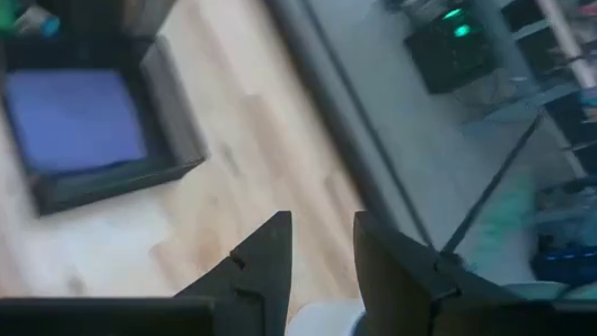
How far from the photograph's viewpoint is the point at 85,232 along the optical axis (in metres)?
0.243

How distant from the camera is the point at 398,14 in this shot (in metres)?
2.738

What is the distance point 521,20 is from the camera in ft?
8.329

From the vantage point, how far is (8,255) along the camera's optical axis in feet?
0.697

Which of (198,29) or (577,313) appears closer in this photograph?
(577,313)

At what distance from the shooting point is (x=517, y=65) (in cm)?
239.2

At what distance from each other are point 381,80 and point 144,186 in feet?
7.143

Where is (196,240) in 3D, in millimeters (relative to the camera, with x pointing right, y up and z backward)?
(-84, -59, -293)

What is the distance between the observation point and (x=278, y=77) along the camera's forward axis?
41.5cm

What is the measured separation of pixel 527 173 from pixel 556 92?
1.283 metres

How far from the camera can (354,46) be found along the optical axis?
7.213ft

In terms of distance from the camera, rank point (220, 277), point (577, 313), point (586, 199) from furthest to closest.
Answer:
point (586, 199) → point (220, 277) → point (577, 313)

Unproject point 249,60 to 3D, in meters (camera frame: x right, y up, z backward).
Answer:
(-0.054, 0.119, -0.395)

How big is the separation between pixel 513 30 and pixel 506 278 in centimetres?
172.9

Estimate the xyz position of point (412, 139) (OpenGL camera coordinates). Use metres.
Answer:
(0.719, 0.183, -2.292)

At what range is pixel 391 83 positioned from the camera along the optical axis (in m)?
2.338

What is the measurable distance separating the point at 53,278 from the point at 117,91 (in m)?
0.142

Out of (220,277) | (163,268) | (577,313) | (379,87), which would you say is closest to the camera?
(577,313)

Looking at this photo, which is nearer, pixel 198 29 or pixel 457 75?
pixel 198 29

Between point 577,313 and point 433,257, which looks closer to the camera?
point 577,313

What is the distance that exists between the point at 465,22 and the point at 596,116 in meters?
2.931

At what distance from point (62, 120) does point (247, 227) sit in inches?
6.65

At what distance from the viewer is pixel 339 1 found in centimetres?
224.7
